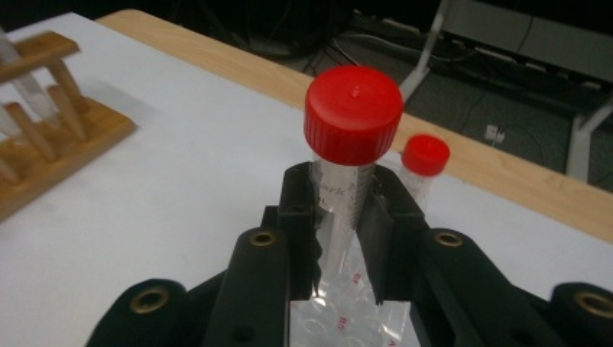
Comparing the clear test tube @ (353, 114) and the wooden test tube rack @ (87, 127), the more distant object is the wooden test tube rack.
